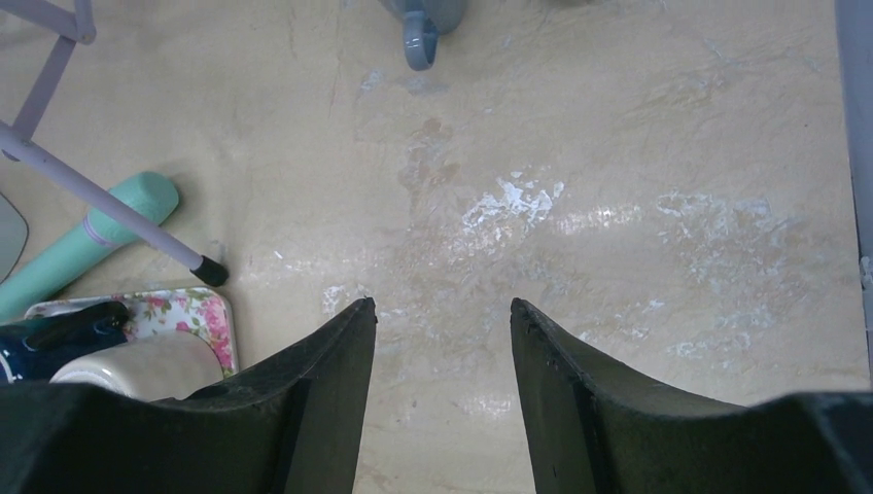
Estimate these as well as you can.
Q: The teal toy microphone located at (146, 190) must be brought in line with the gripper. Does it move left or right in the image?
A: Right.
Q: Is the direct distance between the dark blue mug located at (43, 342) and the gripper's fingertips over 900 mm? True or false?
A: False.
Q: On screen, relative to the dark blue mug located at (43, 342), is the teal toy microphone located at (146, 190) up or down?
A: Up.
